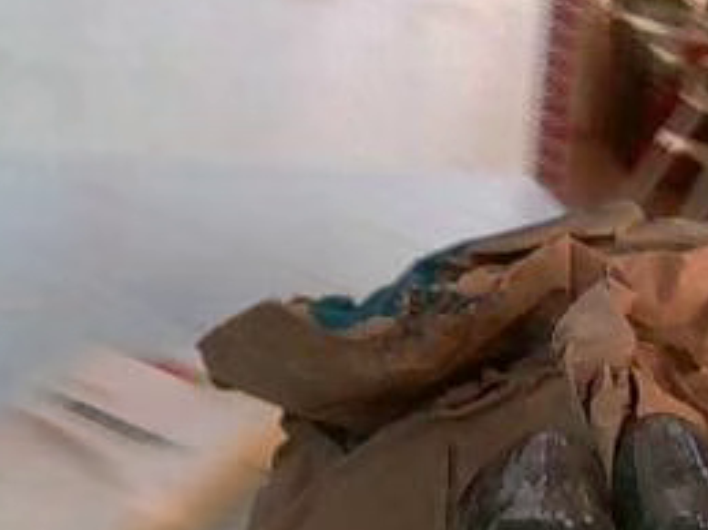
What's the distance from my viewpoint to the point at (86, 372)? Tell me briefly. Looks like 45.4 cm.
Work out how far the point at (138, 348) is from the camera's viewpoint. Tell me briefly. Around 54.8 cm.
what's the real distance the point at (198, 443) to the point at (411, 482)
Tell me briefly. Just about 29.6 cm.
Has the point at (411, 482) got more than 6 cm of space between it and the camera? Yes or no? Yes
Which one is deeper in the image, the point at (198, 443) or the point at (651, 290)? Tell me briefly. It would be the point at (198, 443).
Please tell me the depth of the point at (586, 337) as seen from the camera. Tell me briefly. Maybe 12.0 cm.
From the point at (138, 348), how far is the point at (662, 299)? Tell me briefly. Close to 44.3 cm.
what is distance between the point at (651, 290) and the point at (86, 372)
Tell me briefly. 35.6 cm or so.
